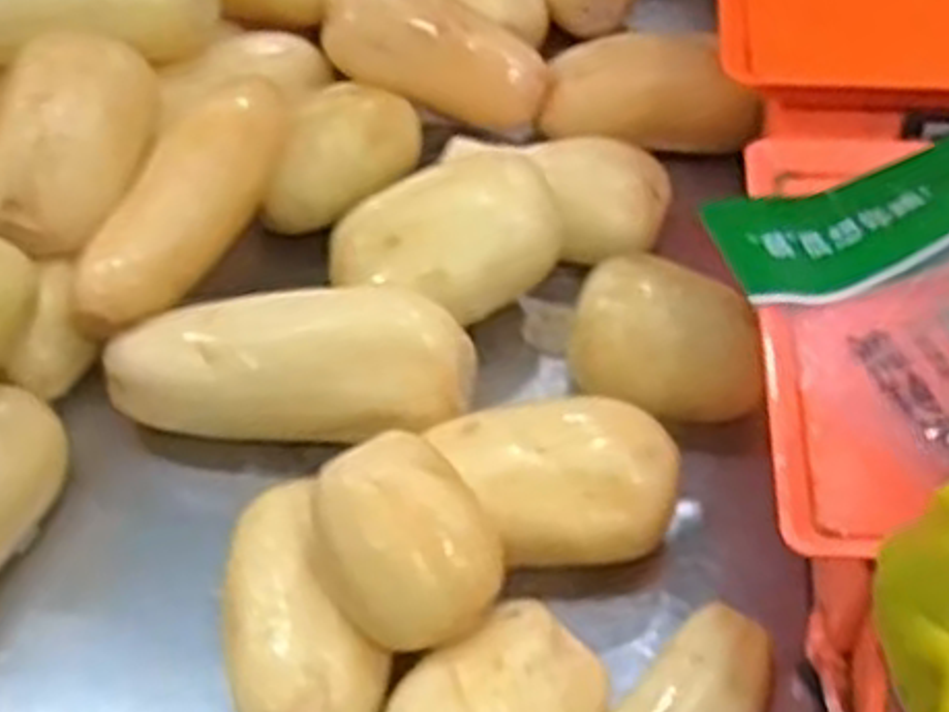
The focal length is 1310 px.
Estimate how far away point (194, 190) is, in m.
0.692
